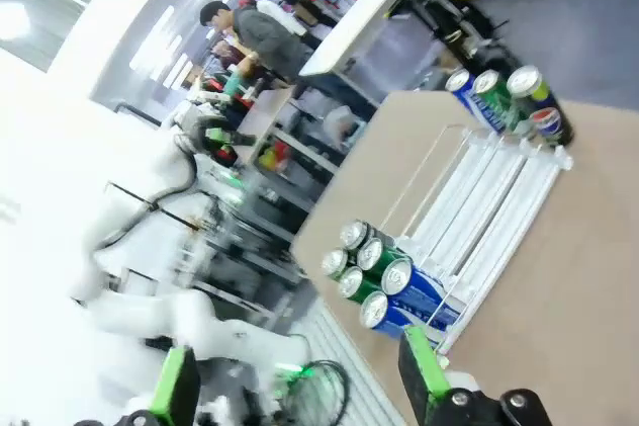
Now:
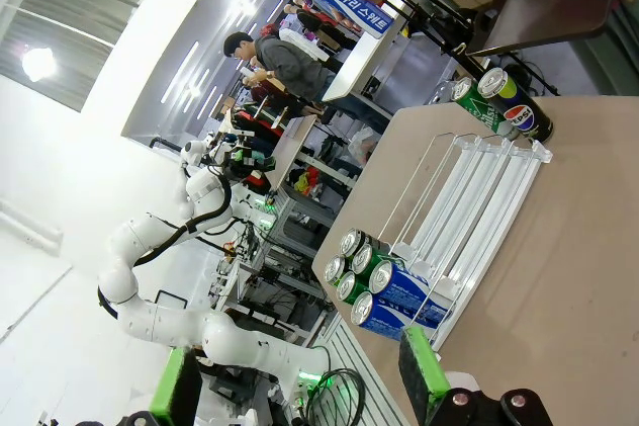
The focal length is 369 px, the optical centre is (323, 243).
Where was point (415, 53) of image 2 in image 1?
[394, 35]
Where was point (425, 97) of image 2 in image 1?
[405, 81]
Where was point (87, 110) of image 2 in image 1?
[53, 71]
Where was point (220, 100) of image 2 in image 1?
[188, 67]
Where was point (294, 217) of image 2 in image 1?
[259, 191]
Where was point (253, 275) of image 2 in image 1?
[218, 252]
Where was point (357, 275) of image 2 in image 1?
[364, 272]
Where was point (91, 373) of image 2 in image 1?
[50, 350]
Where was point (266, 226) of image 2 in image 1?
[233, 200]
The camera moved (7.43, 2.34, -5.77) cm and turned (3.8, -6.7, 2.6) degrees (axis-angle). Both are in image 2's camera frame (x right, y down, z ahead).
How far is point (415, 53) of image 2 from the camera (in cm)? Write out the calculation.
In image 1: (394, 35)
Lens distortion: too large to triangulate
Depth by eye: about 356.9 cm
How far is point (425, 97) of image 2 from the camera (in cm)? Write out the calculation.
In image 1: (405, 81)
Lens distortion: too large to triangulate
Depth by eye: about 290.9 cm
